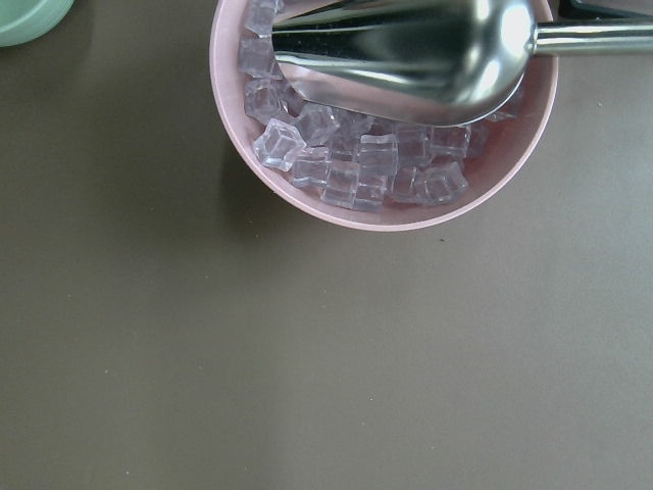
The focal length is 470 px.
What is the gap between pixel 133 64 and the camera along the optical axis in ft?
1.187

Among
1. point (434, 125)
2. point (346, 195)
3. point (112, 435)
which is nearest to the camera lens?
point (434, 125)

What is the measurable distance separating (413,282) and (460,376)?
0.266ft

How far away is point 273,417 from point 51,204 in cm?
23.4

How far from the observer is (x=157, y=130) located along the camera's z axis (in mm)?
361

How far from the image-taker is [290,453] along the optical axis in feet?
1.180

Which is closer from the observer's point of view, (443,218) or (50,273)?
(443,218)

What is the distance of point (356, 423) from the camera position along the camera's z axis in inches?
14.23

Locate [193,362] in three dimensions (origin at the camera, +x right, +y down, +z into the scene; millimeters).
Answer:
(-102, 91, 359)

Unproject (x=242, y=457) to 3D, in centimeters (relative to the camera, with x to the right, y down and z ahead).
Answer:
(-6.5, 16.3, 35.9)

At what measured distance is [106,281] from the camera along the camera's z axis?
1.175 feet

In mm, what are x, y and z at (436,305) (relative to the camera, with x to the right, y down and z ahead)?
(84, 48, 365)

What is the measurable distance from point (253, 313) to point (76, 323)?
134 millimetres

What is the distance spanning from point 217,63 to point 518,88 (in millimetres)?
185

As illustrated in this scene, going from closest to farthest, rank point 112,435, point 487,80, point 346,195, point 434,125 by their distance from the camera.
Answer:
point 487,80 → point 434,125 → point 346,195 → point 112,435

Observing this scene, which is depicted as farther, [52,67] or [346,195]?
[52,67]

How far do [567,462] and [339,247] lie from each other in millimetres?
244

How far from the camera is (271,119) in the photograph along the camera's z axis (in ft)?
0.960

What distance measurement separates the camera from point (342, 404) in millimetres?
361

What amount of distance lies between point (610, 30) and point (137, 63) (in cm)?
31.8

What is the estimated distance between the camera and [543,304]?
367 mm

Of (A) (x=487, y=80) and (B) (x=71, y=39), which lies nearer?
(A) (x=487, y=80)

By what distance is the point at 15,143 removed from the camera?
1.175 ft
